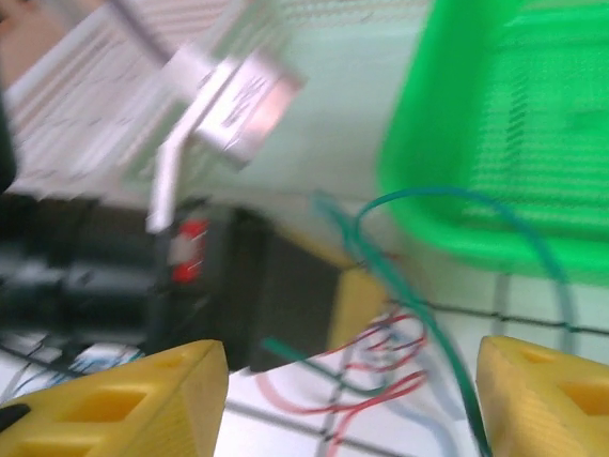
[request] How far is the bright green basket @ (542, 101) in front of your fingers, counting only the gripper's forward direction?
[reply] About 0.324 m
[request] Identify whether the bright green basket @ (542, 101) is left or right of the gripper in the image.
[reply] Right
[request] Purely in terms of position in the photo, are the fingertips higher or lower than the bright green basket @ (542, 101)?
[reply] Lower
